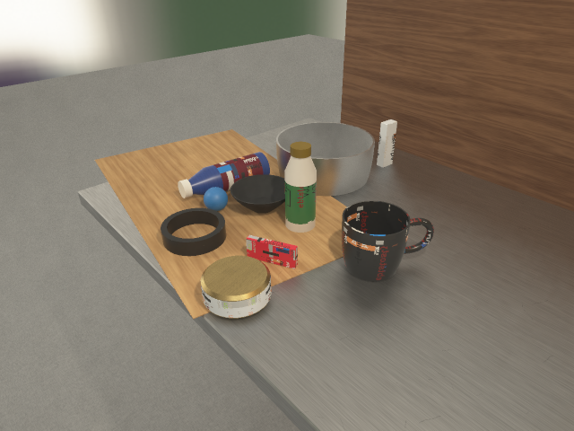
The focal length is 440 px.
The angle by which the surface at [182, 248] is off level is 90 degrees.
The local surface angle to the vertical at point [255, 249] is 0 degrees.
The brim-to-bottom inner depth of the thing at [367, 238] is 7.1 cm.
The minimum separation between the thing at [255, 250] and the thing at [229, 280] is 3.4 cm.
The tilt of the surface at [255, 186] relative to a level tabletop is 48 degrees.
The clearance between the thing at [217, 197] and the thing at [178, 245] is 1.8 cm.
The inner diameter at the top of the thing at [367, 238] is 8.2 cm.
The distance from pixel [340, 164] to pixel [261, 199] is 14.5 cm.
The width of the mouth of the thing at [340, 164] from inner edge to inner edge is 17.2 cm.
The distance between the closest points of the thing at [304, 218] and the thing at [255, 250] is 7.5 cm.
